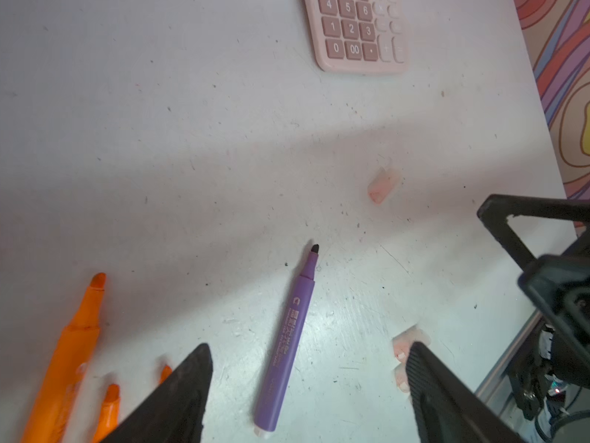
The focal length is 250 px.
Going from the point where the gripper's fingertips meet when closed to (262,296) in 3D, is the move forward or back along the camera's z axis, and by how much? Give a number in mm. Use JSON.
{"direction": "forward", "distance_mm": 87}

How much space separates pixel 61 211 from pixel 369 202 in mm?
218

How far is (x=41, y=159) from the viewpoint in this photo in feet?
0.461

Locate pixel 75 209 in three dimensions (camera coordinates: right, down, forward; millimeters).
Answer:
(-119, -6, 144)

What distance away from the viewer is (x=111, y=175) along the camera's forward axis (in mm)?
152

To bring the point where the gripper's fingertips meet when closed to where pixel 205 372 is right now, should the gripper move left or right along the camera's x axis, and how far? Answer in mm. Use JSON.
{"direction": "left", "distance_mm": 37}

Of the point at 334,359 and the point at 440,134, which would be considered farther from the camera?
the point at 440,134

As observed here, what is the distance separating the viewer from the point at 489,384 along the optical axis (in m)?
0.285

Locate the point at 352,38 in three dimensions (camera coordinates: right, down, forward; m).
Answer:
(0.054, -0.158, 0.223)

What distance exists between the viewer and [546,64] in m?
0.457

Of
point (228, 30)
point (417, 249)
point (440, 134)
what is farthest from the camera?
point (440, 134)

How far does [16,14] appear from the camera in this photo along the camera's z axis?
5.59 inches

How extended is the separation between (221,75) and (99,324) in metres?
0.167

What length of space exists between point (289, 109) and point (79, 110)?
0.134 meters

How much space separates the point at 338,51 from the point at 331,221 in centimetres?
14.1

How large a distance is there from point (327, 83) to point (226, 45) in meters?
0.090

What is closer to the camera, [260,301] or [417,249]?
[260,301]

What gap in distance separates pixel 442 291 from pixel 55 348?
31.4cm

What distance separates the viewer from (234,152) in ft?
0.603

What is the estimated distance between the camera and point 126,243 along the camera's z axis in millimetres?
152

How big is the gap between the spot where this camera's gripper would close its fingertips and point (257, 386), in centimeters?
10.3

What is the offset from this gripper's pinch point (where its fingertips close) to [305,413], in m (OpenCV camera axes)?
(0.003, 0.084, 0.093)

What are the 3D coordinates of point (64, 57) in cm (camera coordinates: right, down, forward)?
(-13.0, -8.7, 14.9)

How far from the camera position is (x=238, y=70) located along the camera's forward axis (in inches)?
7.52

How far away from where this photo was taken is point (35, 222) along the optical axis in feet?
0.450

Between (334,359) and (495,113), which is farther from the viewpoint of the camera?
(495,113)

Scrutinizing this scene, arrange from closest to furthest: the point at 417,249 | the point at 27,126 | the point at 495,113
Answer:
the point at 27,126 → the point at 417,249 → the point at 495,113
